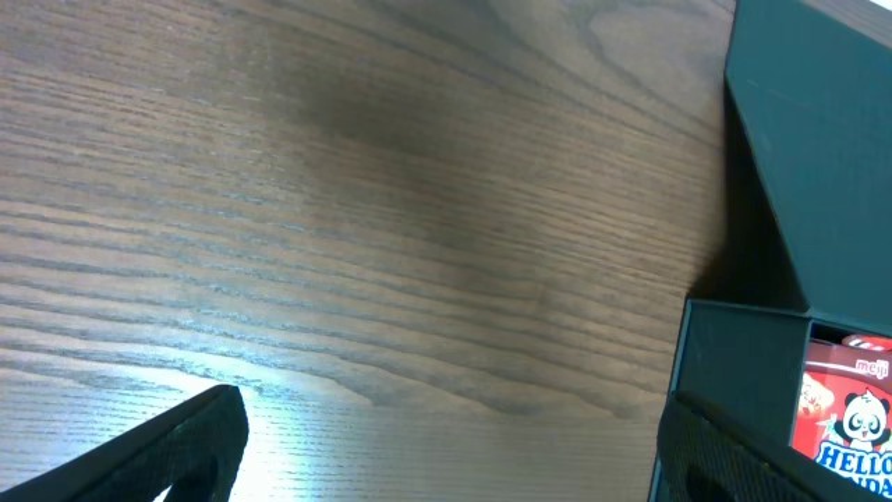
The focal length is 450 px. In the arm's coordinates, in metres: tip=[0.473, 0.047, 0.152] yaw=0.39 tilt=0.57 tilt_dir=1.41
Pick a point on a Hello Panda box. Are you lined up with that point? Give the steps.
Hello Panda box: pixel (841, 431)
Going straight down, the gripper lands at: (355, 318)
Error right in the picture ≈ 0.246 m
Error up in the picture ≈ -0.058 m
Picture right, in the arm's axes = (cos(yaw), sin(yaw)) = (cos(0.39), sin(0.39)) = (0.925, 0.380)
Picture up, in the arm's axes = (-sin(yaw), cos(yaw)) = (-0.380, 0.925)
Move = error right × picture right + error up × picture up = 0.246 × (0.925, 0.380) + (-0.058) × (-0.380, 0.925) = (0.250, 0.040) m
New position = tip + move = (0.473, 0.047) + (0.250, 0.040) = (0.723, 0.087) m
Length of the move = √(0.250² + 0.040²) = 0.253 m
Lined up (within 0.02 m)? 0.253 ≥ 0.02, so no
